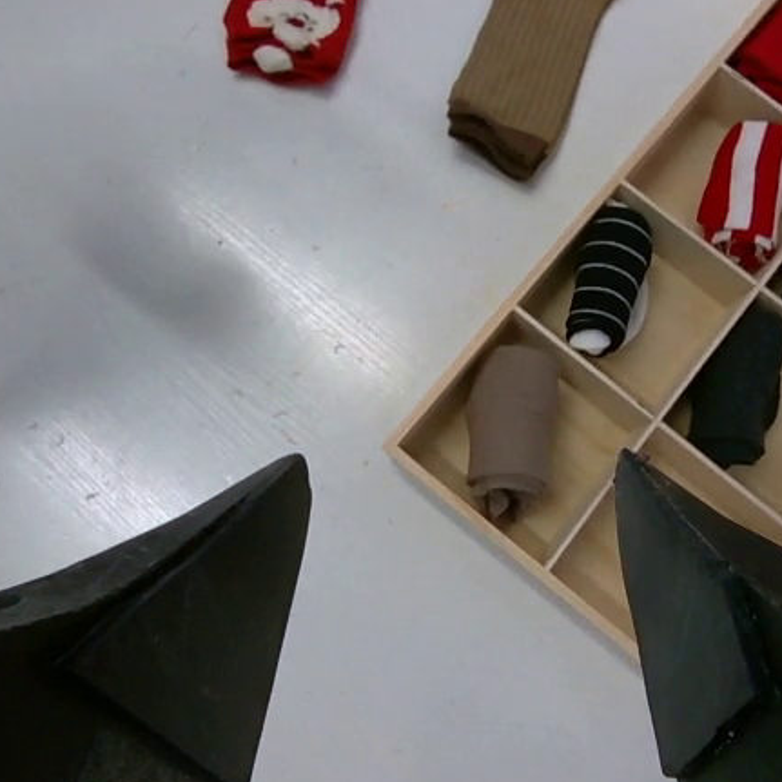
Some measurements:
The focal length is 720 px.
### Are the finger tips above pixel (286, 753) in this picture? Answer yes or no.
Yes.

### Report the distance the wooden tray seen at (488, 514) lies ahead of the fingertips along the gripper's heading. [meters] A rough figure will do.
Roughly 0.13 m ahead of the tips.

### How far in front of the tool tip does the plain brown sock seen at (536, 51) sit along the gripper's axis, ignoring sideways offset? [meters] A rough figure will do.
Close to 0.42 m.

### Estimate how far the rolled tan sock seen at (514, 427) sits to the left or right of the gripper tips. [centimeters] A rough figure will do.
2 cm right, more or less.

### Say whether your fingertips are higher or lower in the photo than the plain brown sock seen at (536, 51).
The fingertips are lower in the photo.

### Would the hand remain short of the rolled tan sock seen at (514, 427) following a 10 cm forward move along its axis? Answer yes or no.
yes

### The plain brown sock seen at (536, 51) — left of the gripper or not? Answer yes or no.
no

